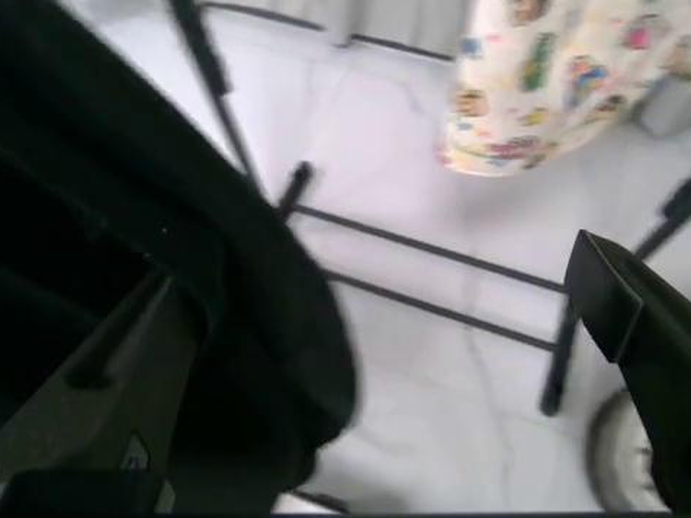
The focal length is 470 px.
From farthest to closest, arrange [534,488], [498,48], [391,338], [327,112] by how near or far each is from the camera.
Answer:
[327,112]
[391,338]
[534,488]
[498,48]

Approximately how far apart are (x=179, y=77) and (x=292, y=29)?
15.32 inches

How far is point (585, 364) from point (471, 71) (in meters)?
0.807

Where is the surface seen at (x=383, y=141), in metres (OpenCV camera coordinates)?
(0.107, -0.325, 1.292)

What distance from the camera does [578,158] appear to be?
1196mm

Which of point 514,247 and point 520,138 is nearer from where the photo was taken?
point 520,138

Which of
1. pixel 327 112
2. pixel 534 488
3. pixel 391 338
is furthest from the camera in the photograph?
pixel 327 112

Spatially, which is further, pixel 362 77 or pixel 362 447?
pixel 362 77

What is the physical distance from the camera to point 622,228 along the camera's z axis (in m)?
1.100

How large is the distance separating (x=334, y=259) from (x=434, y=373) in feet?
1.176

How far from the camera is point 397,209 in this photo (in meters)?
1.194

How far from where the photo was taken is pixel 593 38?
40.0cm

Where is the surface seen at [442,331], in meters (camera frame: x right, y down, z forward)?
(0.217, 0.162, 1.045)

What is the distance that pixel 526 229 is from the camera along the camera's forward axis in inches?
44.43

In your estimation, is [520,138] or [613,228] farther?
[613,228]

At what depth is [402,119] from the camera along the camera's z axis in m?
1.320

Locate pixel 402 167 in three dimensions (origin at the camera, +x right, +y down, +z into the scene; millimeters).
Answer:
(154, -245, 1250)

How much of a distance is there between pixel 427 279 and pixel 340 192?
0.331 m

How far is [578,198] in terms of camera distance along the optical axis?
1.149 m

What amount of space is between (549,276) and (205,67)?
84.0 centimetres

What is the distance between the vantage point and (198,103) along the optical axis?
1.388 metres

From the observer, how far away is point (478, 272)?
1.091 m

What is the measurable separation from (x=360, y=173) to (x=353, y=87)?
0.305 meters
